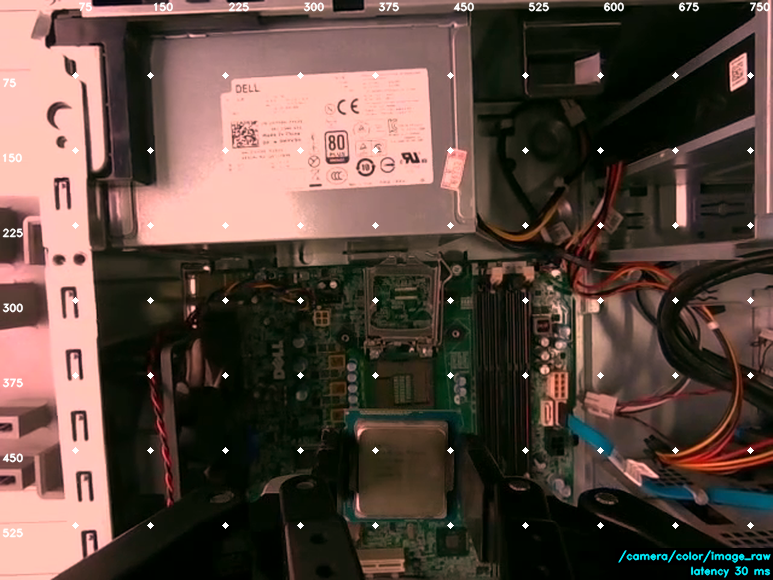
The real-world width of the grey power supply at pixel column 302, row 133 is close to 3.1 inches.
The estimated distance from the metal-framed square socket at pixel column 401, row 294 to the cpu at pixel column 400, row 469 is 7.1 inches.
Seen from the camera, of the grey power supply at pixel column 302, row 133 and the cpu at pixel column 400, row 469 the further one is the grey power supply.
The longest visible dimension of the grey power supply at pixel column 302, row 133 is 4.7 inches.
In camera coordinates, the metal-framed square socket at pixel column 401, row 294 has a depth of 12.8 inches.
